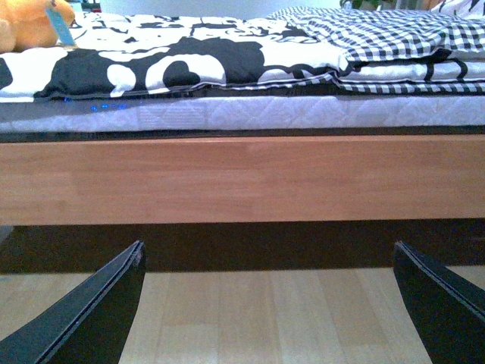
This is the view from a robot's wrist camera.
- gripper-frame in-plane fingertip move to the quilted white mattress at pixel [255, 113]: 0.4 inches right, 3.0 inches down.
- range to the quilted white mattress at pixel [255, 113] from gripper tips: 16.4 inches.
